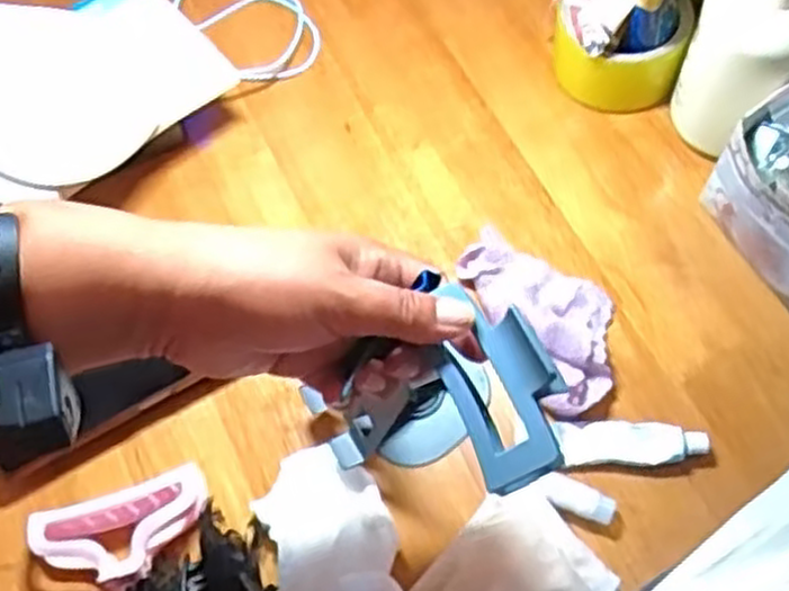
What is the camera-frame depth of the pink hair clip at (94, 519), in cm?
47.8
